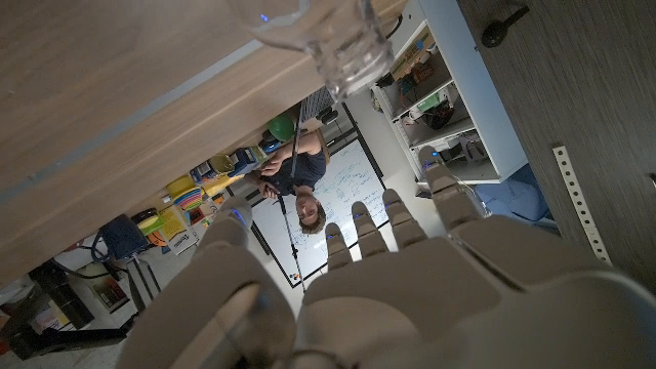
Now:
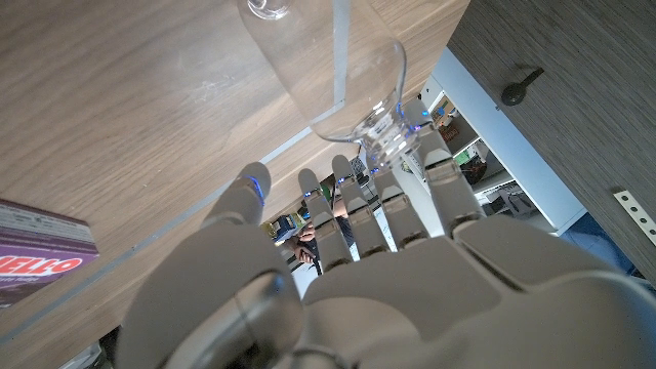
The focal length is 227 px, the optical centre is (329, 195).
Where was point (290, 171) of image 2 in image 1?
[243, 95]
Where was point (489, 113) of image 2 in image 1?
[467, 53]
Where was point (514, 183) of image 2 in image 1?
[474, 132]
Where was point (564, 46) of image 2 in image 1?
out of view
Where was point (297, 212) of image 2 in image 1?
[258, 145]
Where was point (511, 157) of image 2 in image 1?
[477, 104]
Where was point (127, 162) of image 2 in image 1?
out of view
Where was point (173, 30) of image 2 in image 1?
out of view
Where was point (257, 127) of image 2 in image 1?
[184, 24]
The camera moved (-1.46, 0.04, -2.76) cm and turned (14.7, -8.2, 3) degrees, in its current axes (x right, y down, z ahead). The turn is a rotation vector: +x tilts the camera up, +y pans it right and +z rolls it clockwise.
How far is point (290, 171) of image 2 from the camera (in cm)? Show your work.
In image 1: (243, 95)
Lens distortion: small, but non-square pixels can throw off triangulation
Depth by eye ≈ 41.4 cm
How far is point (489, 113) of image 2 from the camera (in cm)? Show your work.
In image 1: (467, 53)
Lens distortion: small, but non-square pixels can throw off triangulation
Depth by eye ≈ 131.9 cm
